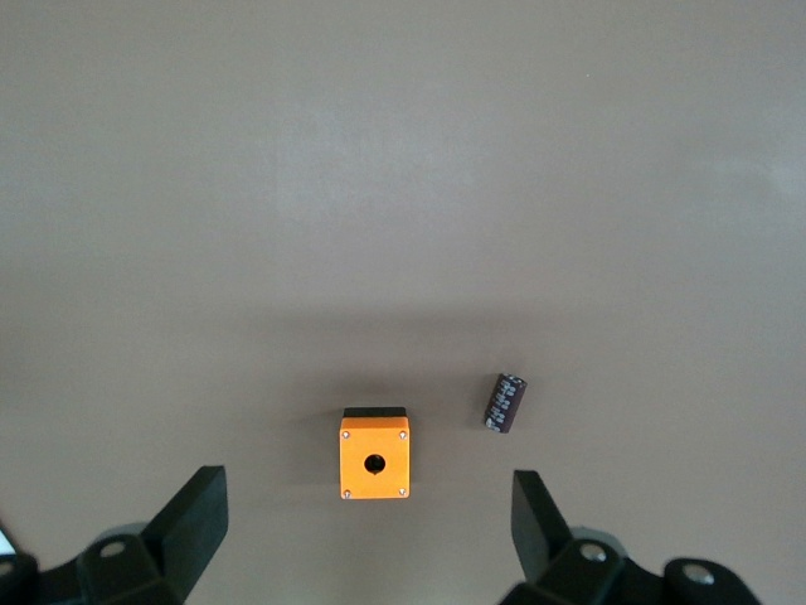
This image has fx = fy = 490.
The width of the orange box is 7.0 cm.
